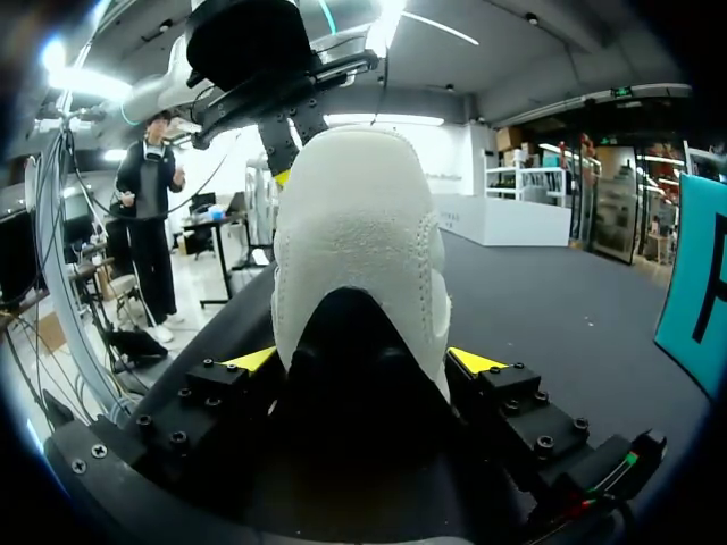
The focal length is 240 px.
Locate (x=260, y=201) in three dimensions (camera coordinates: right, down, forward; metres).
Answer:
(-0.966, -0.613, 2.013)

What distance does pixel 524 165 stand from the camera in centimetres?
325.4

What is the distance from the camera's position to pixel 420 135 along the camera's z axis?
415.9cm

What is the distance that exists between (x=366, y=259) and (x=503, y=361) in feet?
0.41

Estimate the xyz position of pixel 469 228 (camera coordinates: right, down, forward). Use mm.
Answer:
(237, -89, 506)

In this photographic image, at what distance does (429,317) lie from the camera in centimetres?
7.7

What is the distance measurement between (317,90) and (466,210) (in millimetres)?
469

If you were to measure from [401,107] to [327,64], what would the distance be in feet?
16.25

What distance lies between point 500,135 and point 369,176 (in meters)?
5.53

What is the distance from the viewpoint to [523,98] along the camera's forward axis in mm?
2640

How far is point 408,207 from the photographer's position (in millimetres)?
77

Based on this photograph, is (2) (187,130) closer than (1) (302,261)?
No

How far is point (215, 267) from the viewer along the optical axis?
9.882 feet

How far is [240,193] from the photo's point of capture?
2.01 m

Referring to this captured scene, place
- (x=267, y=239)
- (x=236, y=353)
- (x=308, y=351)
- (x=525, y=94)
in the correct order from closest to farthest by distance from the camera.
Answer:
(x=308, y=351) < (x=236, y=353) < (x=267, y=239) < (x=525, y=94)

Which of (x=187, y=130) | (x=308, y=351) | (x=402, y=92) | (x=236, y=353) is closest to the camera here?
(x=308, y=351)

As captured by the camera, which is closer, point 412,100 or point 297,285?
point 297,285

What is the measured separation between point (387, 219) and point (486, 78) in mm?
5059

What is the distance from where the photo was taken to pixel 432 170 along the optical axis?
4326mm

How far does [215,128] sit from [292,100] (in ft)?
0.20

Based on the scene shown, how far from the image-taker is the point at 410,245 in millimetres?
75

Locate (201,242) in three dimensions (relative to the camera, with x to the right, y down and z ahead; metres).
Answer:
(-2.947, -0.461, 3.591)
